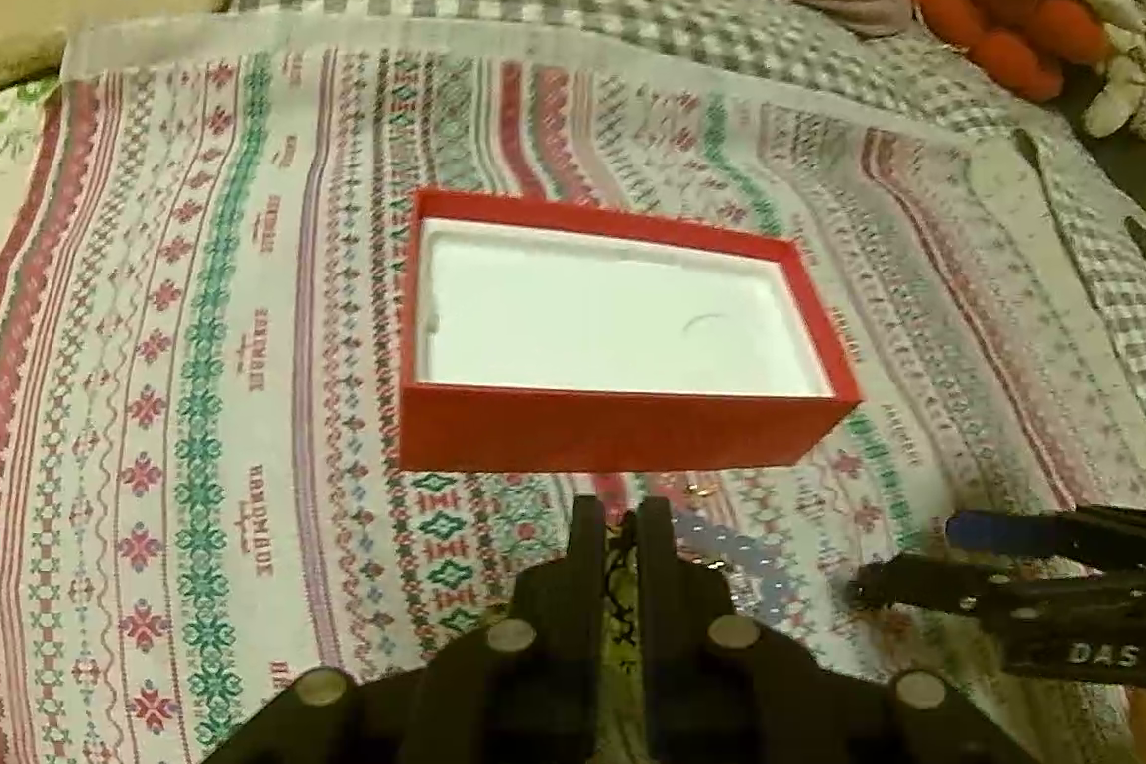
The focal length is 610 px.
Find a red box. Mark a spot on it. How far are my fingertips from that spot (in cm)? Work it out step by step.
Where the fingertips would meet: at (617, 523), depth ≈ 13.1 cm
Red box: at (615, 424), depth ≈ 20.9 cm
Forward = object depth - fingertip depth = 20.9 - 13.1 = 7.8 cm
Right of the fingertips ≈ -0.1 cm
Down from the fingertips ≈ -1.4 cm
Straight-line distance = sqrt(forward^2 + right^2 + down^2) = sqrt(7.8^2 + (-0.1)^2 + (-1.4)^2) = 7.9 cm
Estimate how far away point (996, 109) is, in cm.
63.3
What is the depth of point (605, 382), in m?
0.224
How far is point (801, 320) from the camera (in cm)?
27.0
